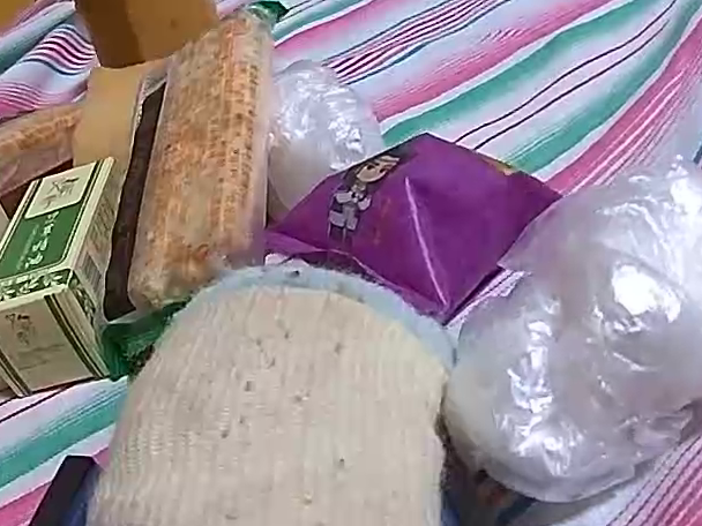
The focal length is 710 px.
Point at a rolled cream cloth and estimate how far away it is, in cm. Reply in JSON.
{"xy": [275, 491], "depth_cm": 8.8}
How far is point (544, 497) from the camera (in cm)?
10.6
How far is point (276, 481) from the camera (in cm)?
9.0
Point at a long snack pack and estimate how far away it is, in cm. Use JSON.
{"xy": [204, 167], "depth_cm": 17.5}
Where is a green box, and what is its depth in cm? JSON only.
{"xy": [43, 284], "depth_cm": 17.3}
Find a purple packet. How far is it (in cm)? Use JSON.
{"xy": [413, 213], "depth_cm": 14.5}
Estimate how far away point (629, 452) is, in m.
0.103
